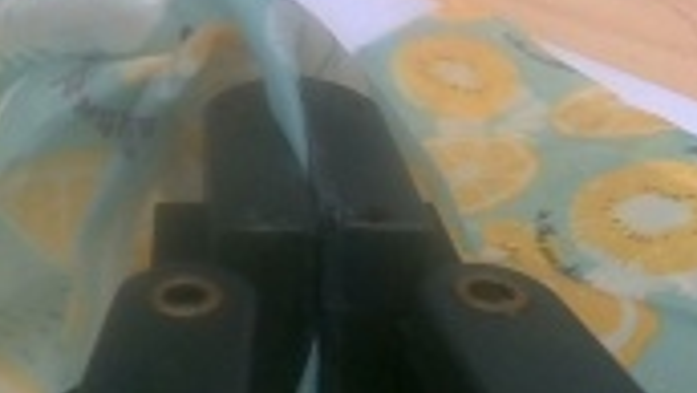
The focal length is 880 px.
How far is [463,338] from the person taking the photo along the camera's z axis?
0.069m

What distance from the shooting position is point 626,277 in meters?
0.283

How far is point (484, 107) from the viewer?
34.2cm

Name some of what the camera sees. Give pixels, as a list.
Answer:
- printed cloth [18,123]

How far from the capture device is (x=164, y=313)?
0.069 metres

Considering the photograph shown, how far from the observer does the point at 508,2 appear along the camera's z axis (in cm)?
42.9

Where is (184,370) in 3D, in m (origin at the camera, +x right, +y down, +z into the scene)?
(-0.012, 0.012, 0.064)

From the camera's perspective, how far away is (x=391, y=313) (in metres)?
0.081

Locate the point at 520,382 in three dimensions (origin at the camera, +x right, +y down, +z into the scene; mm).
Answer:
(12, 13, 65)

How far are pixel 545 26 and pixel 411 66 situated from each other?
0.289 ft

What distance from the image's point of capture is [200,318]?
69mm

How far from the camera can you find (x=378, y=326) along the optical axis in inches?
3.18

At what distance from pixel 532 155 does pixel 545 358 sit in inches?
10.27
